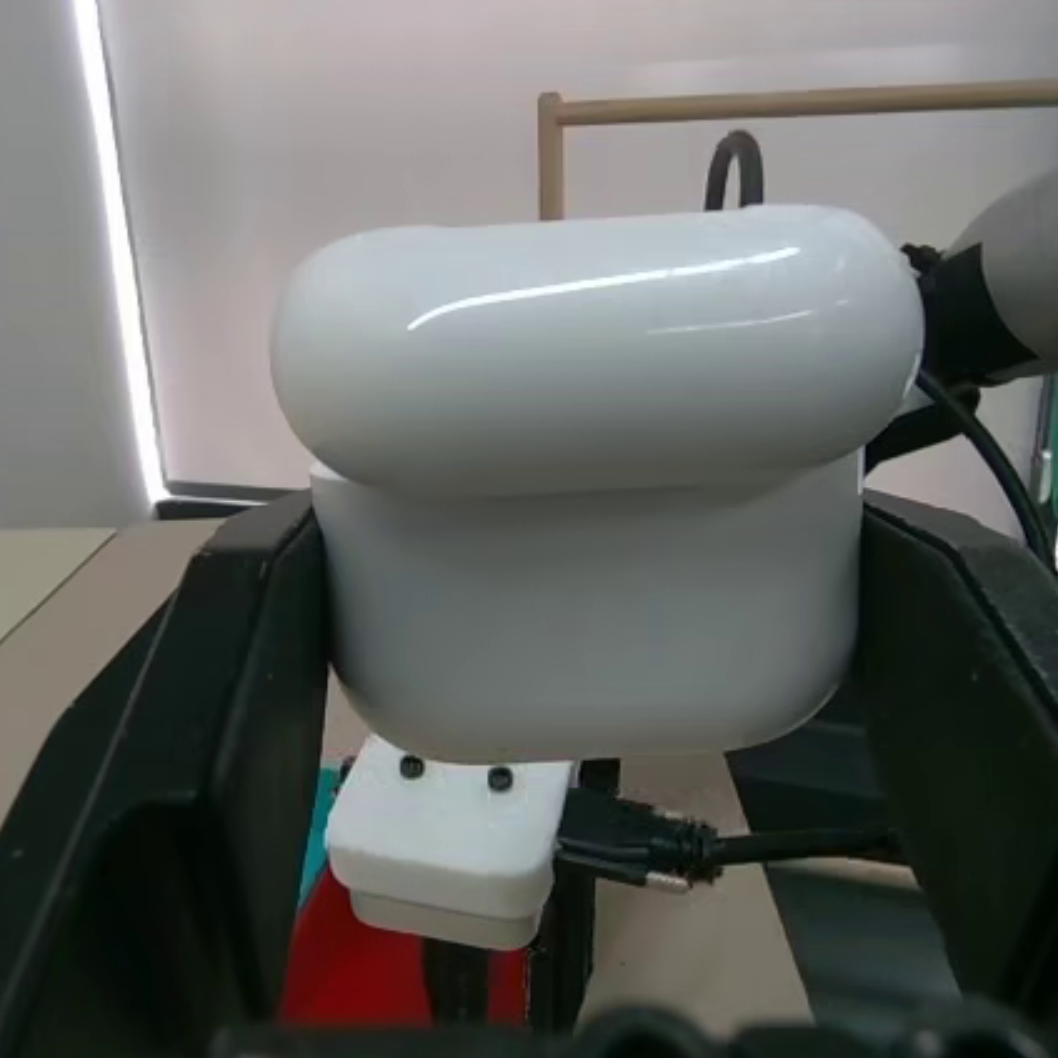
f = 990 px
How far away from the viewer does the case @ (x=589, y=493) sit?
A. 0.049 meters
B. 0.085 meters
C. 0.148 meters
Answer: B
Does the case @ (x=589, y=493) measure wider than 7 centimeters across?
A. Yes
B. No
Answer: B
